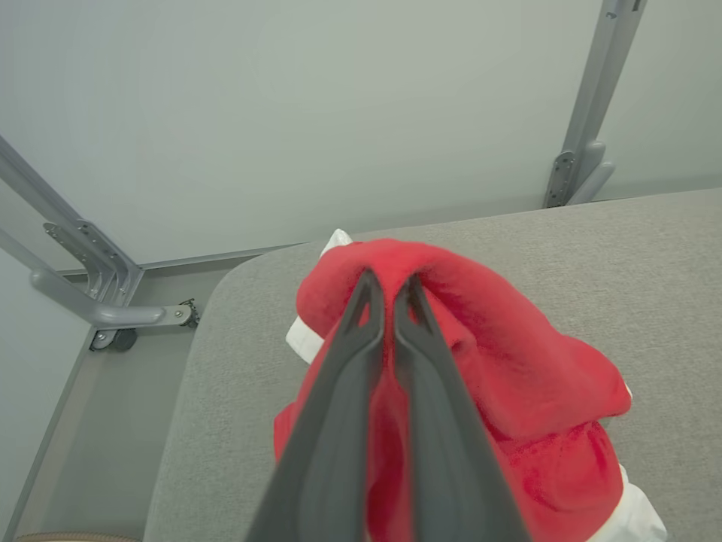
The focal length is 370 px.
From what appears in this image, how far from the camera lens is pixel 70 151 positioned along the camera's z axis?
545 millimetres

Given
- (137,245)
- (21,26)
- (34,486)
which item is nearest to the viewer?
(21,26)

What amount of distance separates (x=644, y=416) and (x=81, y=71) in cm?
69.1

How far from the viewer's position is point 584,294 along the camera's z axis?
0.315 m

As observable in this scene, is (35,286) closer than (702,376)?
No

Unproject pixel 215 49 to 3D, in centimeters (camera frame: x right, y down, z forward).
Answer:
(-18.1, -27.6, 44.9)

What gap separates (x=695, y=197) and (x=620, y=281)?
0.477 ft

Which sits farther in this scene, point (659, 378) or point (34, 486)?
point (34, 486)

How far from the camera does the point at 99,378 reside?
70.2cm

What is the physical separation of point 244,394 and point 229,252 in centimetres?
49.4

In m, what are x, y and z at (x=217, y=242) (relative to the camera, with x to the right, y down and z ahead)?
(-0.286, -0.058, 0.742)

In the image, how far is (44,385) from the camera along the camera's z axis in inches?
24.31

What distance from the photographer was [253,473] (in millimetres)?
290

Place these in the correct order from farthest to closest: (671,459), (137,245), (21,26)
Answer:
(137,245), (21,26), (671,459)

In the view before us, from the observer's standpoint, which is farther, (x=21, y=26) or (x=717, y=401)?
(x=21, y=26)

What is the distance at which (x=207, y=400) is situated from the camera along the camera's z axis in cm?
33.4

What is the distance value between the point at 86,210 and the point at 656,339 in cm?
82.3

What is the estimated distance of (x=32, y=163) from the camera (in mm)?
555

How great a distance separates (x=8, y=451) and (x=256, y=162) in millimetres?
577

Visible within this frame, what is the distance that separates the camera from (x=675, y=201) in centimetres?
35.4

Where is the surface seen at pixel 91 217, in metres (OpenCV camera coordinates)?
(-0.484, -0.097, 0.661)

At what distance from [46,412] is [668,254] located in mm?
899

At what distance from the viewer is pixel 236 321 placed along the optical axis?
384 millimetres
